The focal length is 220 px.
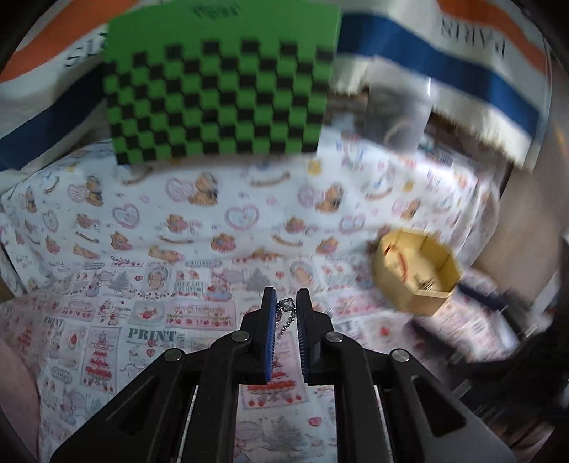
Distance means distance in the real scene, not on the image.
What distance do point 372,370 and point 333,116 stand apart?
306mm

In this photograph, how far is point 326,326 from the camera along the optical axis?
87 millimetres

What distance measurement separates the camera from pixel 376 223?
0.886 ft

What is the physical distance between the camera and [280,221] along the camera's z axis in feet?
0.796

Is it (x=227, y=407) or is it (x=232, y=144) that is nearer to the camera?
(x=227, y=407)

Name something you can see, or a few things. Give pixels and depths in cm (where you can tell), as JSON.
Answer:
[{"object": "open yellow octagonal box", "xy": [418, 272], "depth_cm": 26.8}, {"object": "thin silver chain", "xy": [287, 306]}, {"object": "patterned cloth", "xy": [177, 231], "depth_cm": 22.1}, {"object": "clear plastic bag", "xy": [398, 117]}]

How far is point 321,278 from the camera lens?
25.6 cm

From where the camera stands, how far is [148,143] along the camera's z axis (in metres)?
0.136

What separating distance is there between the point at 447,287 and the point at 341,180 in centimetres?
21.5

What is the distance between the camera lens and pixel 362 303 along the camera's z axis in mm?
232

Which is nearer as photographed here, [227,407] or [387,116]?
[227,407]

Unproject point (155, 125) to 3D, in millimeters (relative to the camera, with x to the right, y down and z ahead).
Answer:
(-95, -84, 128)

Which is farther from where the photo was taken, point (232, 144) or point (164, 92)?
point (232, 144)

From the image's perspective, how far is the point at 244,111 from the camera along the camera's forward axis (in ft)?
0.453

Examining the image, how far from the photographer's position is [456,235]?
0.318m

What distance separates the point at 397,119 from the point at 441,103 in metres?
0.145

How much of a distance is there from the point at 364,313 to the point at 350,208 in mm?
121

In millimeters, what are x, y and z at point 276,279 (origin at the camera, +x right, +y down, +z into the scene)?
(-8, 48, 249)
